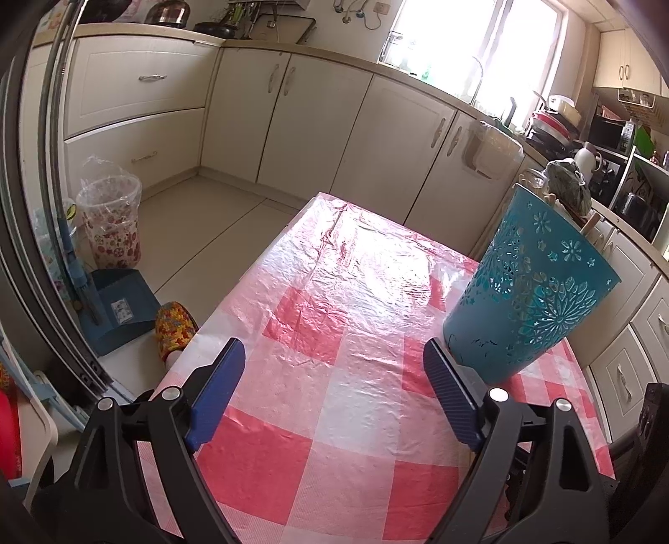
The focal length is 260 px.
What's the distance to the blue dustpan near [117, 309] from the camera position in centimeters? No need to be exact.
51 centimeters
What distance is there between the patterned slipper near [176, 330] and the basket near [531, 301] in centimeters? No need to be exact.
59 centimeters
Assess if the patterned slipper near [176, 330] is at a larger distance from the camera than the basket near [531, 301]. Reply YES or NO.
YES
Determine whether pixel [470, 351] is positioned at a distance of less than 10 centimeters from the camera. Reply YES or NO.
NO
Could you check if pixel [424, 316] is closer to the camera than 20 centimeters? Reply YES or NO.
NO
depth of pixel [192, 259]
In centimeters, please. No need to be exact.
79 centimeters
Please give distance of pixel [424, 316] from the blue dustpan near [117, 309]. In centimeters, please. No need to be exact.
73 centimeters
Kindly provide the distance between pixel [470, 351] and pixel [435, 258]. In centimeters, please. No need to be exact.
18 centimeters
